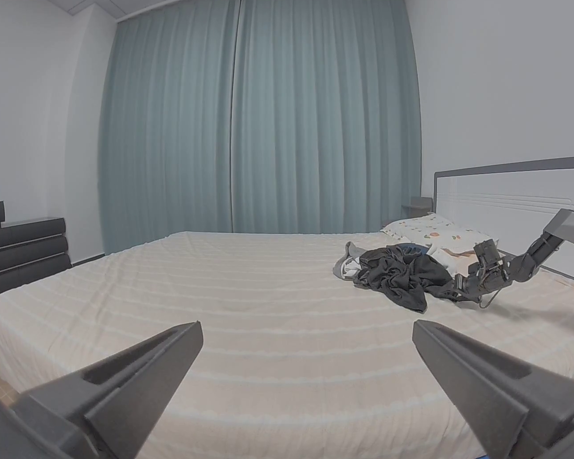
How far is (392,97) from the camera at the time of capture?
5.652ft

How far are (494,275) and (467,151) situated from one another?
110.4 cm

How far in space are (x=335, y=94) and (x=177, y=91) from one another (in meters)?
1.51

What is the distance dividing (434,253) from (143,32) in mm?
3356

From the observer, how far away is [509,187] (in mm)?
776

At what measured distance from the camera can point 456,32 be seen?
36.85 inches

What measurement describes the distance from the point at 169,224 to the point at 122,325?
1839mm

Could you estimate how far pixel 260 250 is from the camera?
1.25 m

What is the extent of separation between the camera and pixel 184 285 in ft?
2.52

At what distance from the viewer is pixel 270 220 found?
6.649 feet

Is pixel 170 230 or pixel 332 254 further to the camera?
pixel 170 230

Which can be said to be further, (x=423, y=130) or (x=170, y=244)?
(x=423, y=130)

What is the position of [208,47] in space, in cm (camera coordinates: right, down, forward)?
(-80.4, -174.5, 179.3)

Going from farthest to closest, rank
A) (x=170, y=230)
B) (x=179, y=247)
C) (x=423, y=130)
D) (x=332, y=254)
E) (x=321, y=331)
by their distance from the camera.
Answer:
(x=170, y=230) → (x=423, y=130) → (x=179, y=247) → (x=332, y=254) → (x=321, y=331)

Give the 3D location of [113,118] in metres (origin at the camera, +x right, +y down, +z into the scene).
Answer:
(-1.930, -1.167, 2.026)

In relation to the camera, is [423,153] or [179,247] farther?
[423,153]

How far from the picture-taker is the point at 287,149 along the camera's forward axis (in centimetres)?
190.0

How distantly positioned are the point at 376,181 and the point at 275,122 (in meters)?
1.03

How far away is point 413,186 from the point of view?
1852 mm

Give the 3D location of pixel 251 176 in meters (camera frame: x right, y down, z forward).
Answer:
(-0.315, -0.458, 1.976)

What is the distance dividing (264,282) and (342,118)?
63.56 inches

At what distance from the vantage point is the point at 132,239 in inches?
87.85

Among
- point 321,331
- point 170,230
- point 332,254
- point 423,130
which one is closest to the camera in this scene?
point 321,331
